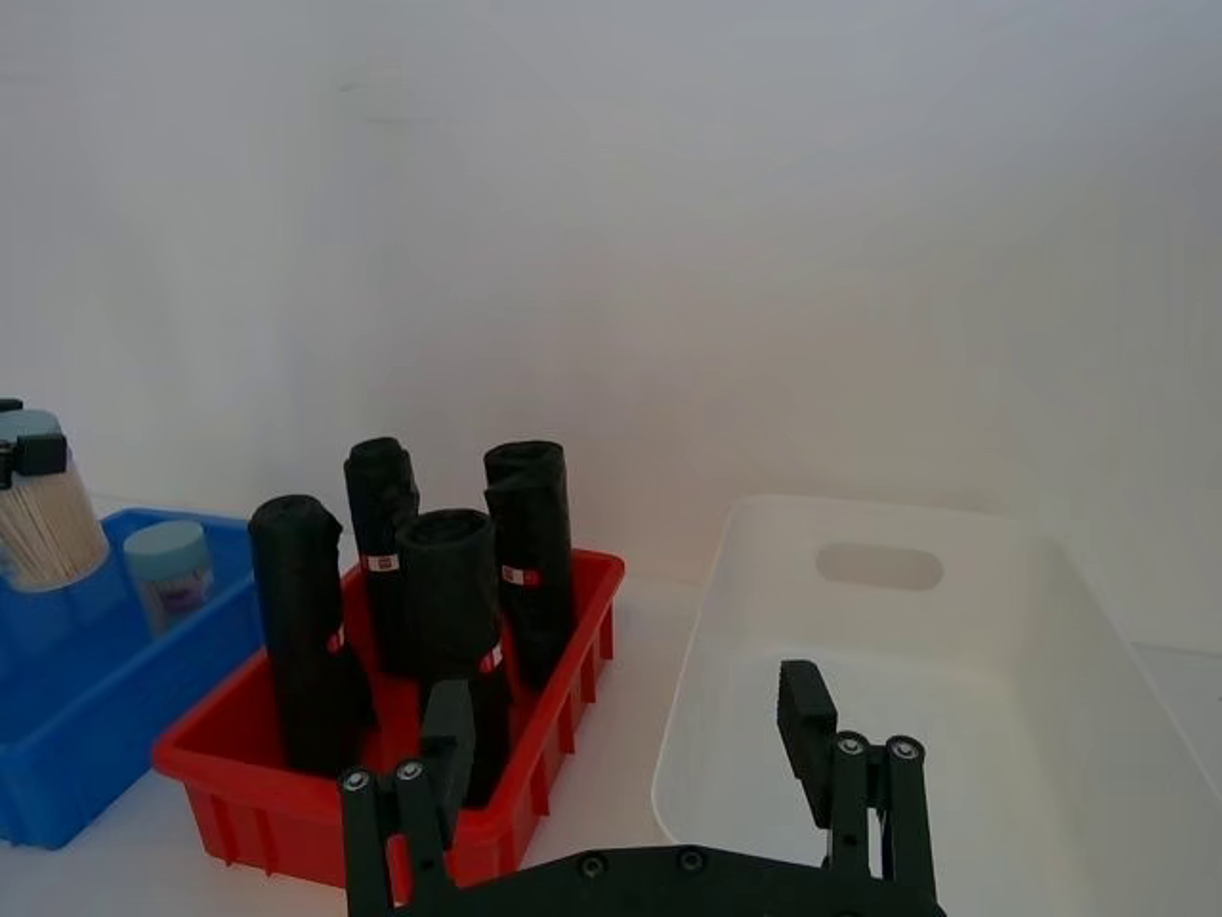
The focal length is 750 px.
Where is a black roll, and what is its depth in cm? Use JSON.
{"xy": [325, 702], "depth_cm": 39.7}
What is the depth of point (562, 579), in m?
0.462
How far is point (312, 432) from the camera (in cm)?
66.5
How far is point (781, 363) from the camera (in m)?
0.524
